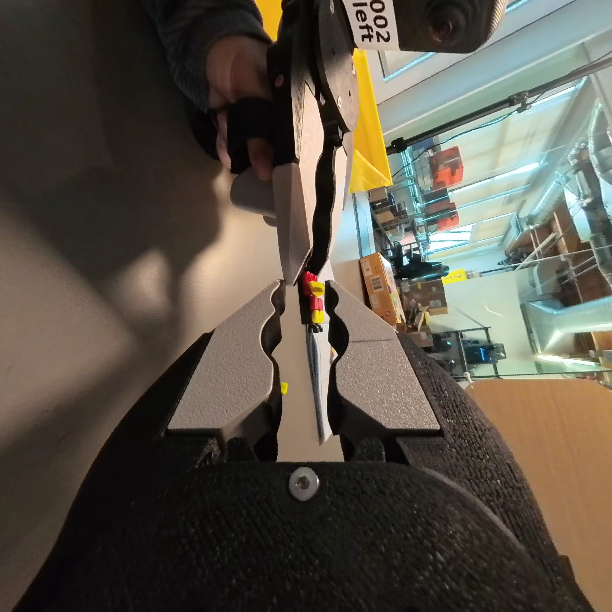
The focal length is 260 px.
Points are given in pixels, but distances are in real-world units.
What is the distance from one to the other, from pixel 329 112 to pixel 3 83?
154 mm

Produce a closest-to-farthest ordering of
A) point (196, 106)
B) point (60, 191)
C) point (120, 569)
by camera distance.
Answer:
point (120, 569)
point (60, 191)
point (196, 106)

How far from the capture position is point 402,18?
0.456ft

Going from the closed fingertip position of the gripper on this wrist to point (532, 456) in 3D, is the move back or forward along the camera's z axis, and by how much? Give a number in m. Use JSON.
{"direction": "forward", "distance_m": 0.267}

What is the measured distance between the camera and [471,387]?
0.473m

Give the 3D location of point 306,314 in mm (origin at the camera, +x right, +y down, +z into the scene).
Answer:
(0, 5, 153)

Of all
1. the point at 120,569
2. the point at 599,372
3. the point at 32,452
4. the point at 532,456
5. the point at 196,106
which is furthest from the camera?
the point at 599,372

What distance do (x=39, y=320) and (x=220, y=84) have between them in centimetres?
16.3

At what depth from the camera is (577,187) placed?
3.374 m

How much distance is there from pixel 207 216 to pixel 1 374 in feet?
0.468

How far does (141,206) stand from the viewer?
0.152 metres

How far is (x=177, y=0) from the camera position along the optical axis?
0.484 feet

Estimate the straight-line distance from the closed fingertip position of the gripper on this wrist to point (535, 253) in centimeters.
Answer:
658.2

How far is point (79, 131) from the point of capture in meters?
0.130

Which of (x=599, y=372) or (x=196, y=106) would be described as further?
(x=599, y=372)

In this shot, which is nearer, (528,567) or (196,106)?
(528,567)

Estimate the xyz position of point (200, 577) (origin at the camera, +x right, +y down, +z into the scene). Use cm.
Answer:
(-1.6, 4.2, 4.0)

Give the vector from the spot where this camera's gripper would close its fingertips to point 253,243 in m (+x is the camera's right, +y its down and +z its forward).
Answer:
(-0.049, -0.046, 0.090)

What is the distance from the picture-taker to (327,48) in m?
0.136

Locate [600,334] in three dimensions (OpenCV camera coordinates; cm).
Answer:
(474.1, 46.0, 414.0)

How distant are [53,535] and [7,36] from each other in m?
0.209

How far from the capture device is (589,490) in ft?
1.288

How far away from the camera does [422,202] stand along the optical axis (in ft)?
14.619

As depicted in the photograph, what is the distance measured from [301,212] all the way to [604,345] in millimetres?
6149

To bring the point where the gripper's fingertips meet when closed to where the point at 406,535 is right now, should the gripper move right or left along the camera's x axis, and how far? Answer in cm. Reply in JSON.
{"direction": "right", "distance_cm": 1.7}

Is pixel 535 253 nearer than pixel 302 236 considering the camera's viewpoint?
No
